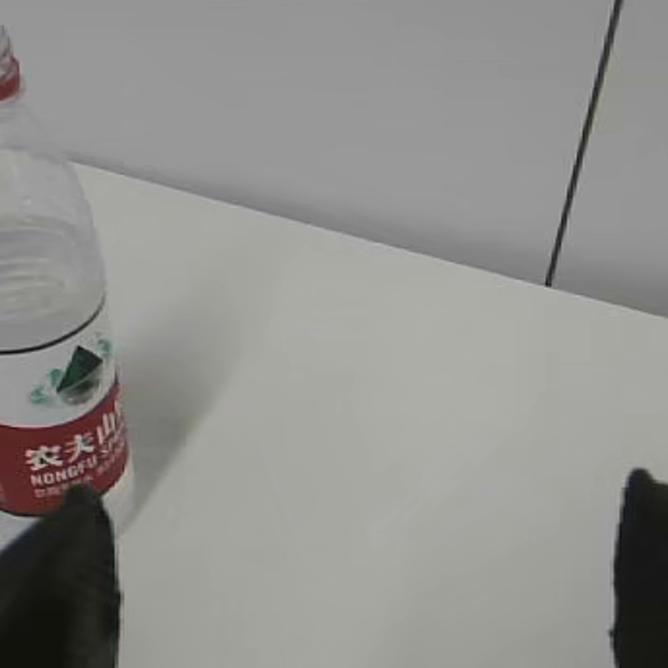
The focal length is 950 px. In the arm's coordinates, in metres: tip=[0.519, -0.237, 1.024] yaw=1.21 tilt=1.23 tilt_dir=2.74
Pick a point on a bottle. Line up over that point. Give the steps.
Bottle: pixel (14, 286)
Spot straight below the gripper: below the picture
Gap right in the picture ≈ -0.101 m
Gap up in the picture ≈ 0.175 m
Picture right, in the arm's axes = (cos(yaw), sin(yaw)) = (cos(1.21), sin(1.21)) = (0.353, 0.936)
Picture up, in the arm's axes = (-sin(yaw), cos(yaw)) = (-0.936, 0.353)
Move = gap right · picture right + gap up · picture up = -0.101 · (0.353, 0.936) + 0.175 · (-0.936, 0.353) = (-0.199, -0.033) m
Goal = tip + move = (0.519, -0.237) + (-0.199, -0.033) = (0.320, -0.270) m
Distance to move = √((-0.199)² + (-0.033)²) = 0.202 m
Lined up already (within 0.02 m)? 0.202 ≥ 0.02, so no
